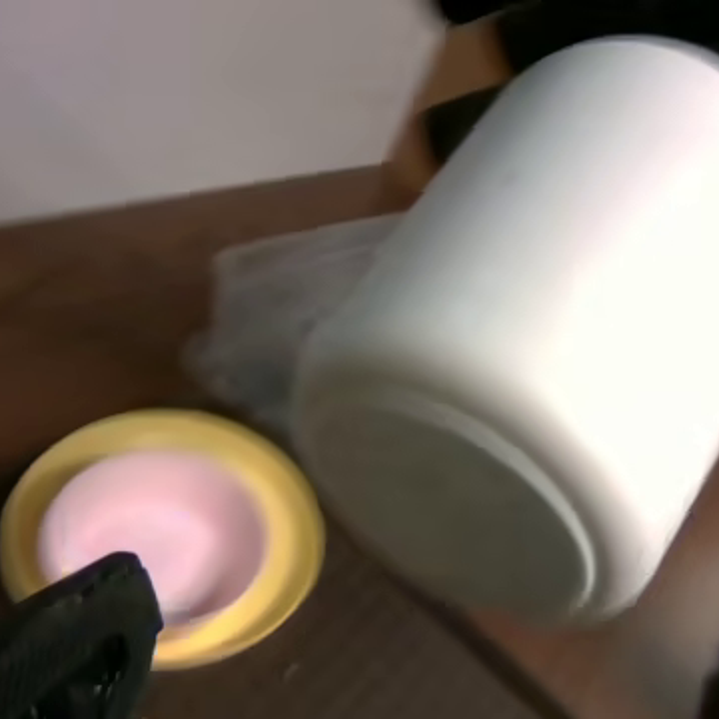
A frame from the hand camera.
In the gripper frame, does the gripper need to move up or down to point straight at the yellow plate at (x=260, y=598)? You'd move down.
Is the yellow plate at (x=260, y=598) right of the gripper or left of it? From what I can see, left.
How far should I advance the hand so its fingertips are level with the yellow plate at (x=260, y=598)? About 23.3 centimetres along the axis.
